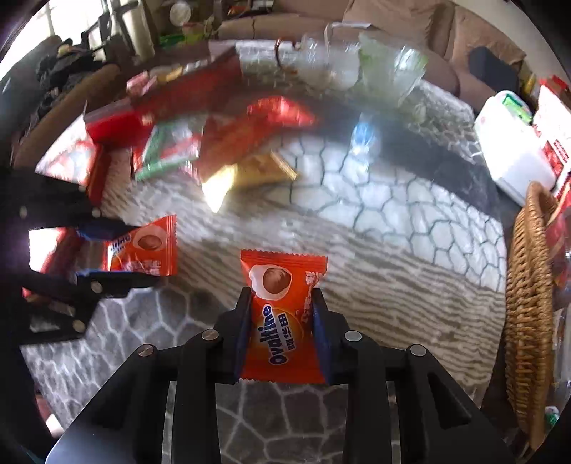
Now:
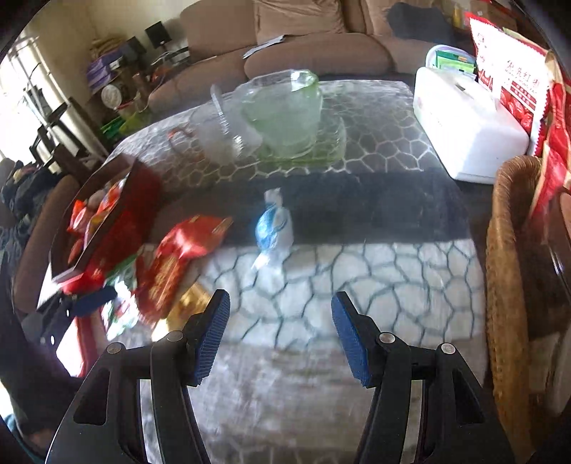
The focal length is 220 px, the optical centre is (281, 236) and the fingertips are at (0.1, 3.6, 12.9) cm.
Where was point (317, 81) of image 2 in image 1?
[425, 60]
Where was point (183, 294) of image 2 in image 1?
[259, 156]
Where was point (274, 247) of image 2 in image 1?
[368, 148]
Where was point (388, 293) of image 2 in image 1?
[446, 224]
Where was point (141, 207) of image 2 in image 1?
[220, 83]
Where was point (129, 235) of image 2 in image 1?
[203, 98]
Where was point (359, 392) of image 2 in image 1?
[421, 298]
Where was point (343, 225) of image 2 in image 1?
[417, 164]
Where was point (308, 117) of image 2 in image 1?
[408, 80]
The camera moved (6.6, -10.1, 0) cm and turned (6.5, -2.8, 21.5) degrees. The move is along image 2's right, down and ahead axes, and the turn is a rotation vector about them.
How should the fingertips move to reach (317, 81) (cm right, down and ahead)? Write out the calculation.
In image 1: (425, 60)
Lens distortion: too large to triangulate
Depth ≈ 18.6 cm
Right of the camera ≈ 3.8 cm
Down from the camera ≈ -16.2 cm
From the fingertips = (right, down, depth) - fingertips = (3.8, -16.2, 18.6) - (0.1, 3.6, 12.9) = (3.7, -19.8, 5.7) cm
If I closed now, would that point be between the fingertips? no
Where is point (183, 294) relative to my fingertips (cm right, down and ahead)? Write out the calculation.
In image 1: (259, 156)
Lens distortion: too large to triangulate
Depth ≈ 20.3 cm
Right of the camera ≈ -9.9 cm
Down from the camera ≈ 6.0 cm
From the fingertips = (right, down, depth) - fingertips = (-9.9, 6.0, 20.3) - (0.1, 3.6, 12.9) = (-10.0, 2.4, 7.4) cm
If I closed now, would that point be between the fingertips? no
